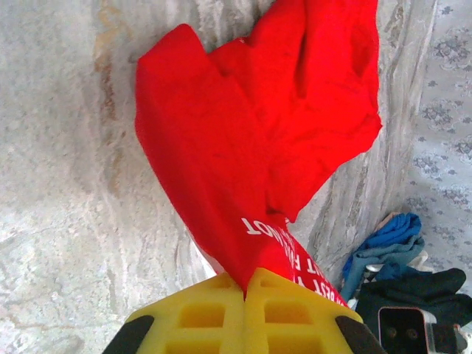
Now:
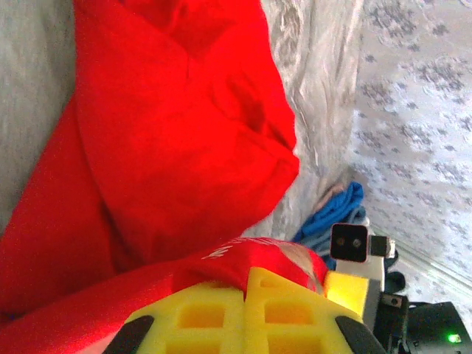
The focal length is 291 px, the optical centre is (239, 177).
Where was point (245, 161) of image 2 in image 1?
[367, 89]
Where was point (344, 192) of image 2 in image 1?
[403, 215]
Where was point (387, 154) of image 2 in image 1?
[444, 179]
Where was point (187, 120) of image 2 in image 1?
[355, 28]
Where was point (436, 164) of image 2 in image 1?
out of view
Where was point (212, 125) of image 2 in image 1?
[360, 45]
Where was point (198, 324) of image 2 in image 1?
on the gripper
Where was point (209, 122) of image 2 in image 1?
[360, 41]
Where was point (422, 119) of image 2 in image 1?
out of view
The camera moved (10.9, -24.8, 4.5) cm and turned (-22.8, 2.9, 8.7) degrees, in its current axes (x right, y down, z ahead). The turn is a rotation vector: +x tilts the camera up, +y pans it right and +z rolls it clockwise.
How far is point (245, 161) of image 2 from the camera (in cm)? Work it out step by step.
Same point in image 1: (367, 89)
Lens distortion: small
Corrected for the turn = (367, 89) rotated by (22.8, -2.9, -8.7) degrees = (352, -84)
Shift in y = -84 - 161 = -245 px
Pixels from centre = -84 - 177 = -261 px
Depth = (focal length * move down - pixels from centre * move ahead) / shift = (291 * (-24.8) - (-261) * 4.5) / (-245) = (-7216.8 - (-1174.5)) / (-245) = -6042.3 / (-245) = 24.7 cm
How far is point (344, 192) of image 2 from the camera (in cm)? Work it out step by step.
Same point in image 1: (403, 215)
Lens distortion: small
Corrected for the turn = (403, 215) rotated by (22.8, -2.9, -8.7) degrees = (386, 73)
Shift in y = 73 - 192 = -119 px
Pixels from centre = 73 - 177 = -104 px
Depth = (focal length * move down - pixels from centre * move ahead) / shift = (291 * (-24.8) - (-104) * 4.5) / (-119) = (-7216.8 - (-468)) / (-119) = -6748.8 / (-119) = 56.7 cm
